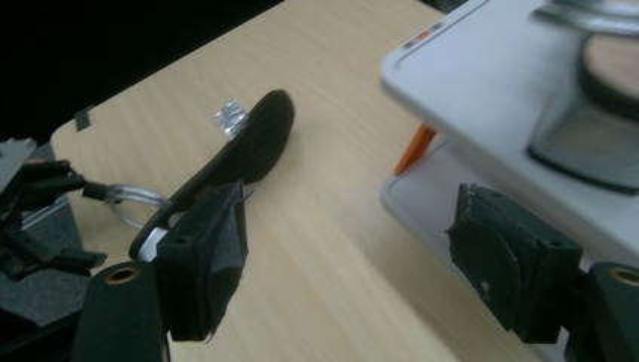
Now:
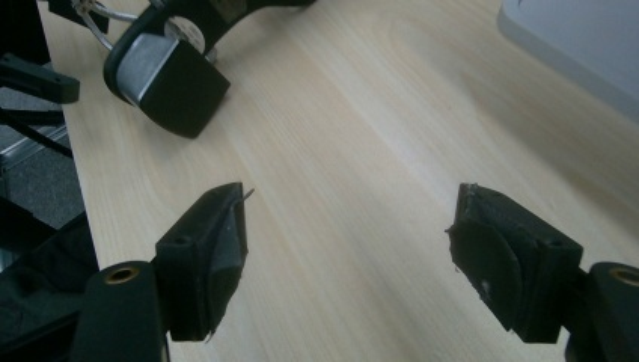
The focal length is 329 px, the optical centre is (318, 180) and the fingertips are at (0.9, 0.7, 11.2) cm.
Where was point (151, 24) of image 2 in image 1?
[161, 221]
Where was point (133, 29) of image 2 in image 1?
[149, 224]
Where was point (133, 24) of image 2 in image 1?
[149, 221]
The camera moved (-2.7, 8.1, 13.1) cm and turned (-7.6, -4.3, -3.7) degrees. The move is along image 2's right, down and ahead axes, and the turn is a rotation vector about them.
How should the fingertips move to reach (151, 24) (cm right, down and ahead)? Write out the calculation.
In image 1: (161, 221)
Lens distortion: small
Corrected for the turn = (161, 221) rotated by (7.6, 4.3, 3.7) degrees = (190, 168)
Disparity in y = 168 - 24 = 144 px
Pixels from centre = 168 - 180 = -12 px
Depth = (focal length * move down - pixels from centre * move ahead) / disparity = (329 * 8.1 - (-12) * 13.1) / 144 = (2664.9 - (-157.2)) / 144 = 2822.1 / 144 = 19.6 cm
Right of the camera ≈ -10.1 cm
Down from the camera ≈ -9.4 cm
Offset = (right, down, depth) - fingertips = (-10.1, -9.4, 19.6) - (0.9, 0.7, 11.2) = (-11.0, -10.1, 8.4) cm
Would the fingertips close on that exact spot? no
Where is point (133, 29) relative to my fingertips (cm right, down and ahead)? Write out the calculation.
In image 1: (149, 224)
Lens distortion: small
Corrected for the turn = (149, 224) rotated by (7.6, 4.3, 3.7) degrees = (179, 170)
Disparity in y = 170 - 29 = 141 px
Pixels from centre = 170 - 180 = -10 px
Depth = (focal length * move down - pixels from centre * move ahead) / disparity = (329 * 8.1 - (-10) * 13.1) / 141 = (2664.9 - (-131)) / 141 = 2795.9 / 141 = 19.8 cm
Right of the camera ≈ -11.3 cm
Down from the camera ≈ -9.2 cm
Offset = (right, down, depth) - fingertips = (-11.3, -9.2, 19.8) - (0.9, 0.7, 11.2) = (-12.2, -9.9, 8.6) cm
Would the fingertips close on that exact spot? no
